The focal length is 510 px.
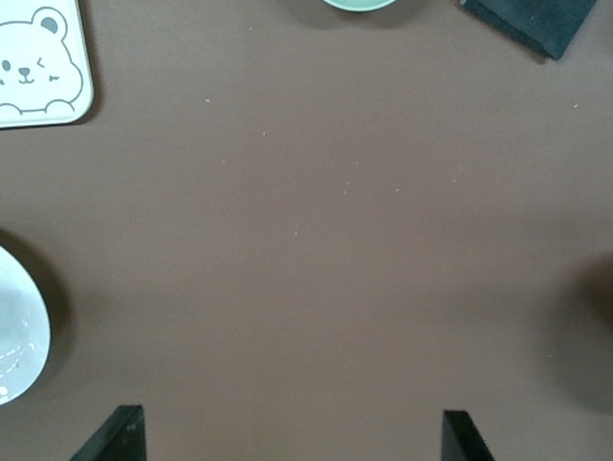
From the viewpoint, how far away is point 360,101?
0.51 metres

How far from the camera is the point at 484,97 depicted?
1.639 ft

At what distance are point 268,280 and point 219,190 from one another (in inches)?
4.41

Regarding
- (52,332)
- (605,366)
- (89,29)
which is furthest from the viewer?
(52,332)

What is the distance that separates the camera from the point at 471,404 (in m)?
0.58

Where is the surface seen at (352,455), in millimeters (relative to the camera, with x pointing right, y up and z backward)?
(57, -276, -614)

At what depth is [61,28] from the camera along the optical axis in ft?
1.68

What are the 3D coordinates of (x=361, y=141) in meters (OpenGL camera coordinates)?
(0.058, 0.091, -0.520)

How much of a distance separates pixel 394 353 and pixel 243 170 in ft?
0.88

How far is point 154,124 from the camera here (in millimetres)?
532

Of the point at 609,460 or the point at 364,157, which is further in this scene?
the point at 609,460

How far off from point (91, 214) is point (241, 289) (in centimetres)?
18.2

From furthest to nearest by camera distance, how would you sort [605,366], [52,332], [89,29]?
[52,332], [605,366], [89,29]

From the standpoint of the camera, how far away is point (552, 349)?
56.1 cm

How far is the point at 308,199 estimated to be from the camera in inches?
21.23

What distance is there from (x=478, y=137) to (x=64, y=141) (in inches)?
16.99

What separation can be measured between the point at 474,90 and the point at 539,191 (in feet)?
0.41

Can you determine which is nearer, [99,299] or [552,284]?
[552,284]

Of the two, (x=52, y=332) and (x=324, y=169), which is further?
(x=52, y=332)

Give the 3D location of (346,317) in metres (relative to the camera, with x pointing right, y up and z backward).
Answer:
(0.046, -0.099, -0.570)

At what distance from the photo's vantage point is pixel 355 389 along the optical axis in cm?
59.1

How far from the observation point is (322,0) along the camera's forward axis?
49.0 cm

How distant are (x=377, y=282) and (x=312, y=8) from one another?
290 mm
